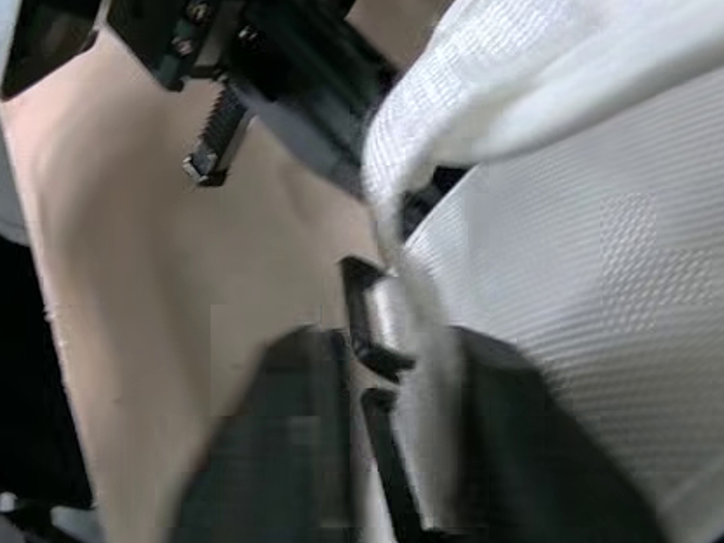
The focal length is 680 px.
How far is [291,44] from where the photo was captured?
0.17 metres

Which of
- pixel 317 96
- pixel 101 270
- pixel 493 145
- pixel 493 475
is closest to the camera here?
pixel 493 475

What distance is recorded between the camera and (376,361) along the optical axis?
0.293ft

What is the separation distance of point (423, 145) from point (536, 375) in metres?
0.03

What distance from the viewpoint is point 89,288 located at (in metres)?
0.28

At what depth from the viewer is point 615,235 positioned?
0.10 m

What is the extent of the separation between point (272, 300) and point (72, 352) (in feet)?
0.36

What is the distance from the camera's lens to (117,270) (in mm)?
274

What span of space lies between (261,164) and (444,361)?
0.17 m

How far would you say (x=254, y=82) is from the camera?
175 millimetres

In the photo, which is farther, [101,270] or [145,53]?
[101,270]

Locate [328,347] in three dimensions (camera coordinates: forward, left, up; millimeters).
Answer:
(84, 4, -9)

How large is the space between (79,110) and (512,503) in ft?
1.10

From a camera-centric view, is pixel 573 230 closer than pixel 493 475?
No

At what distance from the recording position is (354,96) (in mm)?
163

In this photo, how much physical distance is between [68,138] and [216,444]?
312 mm

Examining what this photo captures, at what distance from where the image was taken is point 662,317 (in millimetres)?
93

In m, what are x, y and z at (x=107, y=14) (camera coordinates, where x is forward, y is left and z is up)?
(0.170, 0.064, 0.065)

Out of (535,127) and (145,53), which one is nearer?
(535,127)

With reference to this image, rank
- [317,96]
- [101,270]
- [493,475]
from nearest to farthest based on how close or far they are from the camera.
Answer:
[493,475] → [317,96] → [101,270]

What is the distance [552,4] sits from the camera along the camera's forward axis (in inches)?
3.52

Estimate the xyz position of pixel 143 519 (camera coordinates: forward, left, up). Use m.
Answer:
(0.219, 0.071, -0.081)

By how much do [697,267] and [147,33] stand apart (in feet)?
0.45
